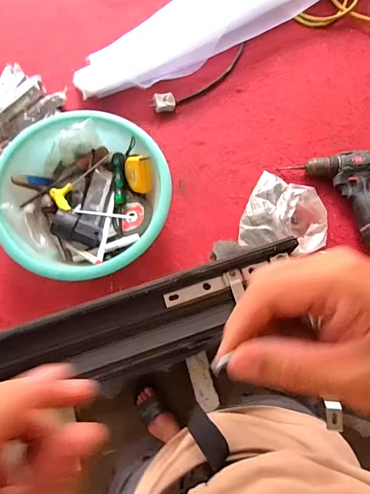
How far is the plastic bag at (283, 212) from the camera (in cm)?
68.5
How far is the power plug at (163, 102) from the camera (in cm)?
76.8
